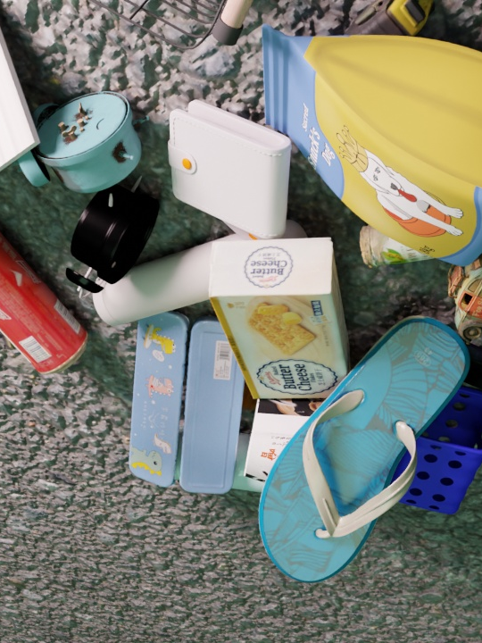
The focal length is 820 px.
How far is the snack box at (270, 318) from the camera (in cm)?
75.9
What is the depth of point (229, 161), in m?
0.683
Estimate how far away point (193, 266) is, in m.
0.762
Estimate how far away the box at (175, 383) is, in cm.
88.1
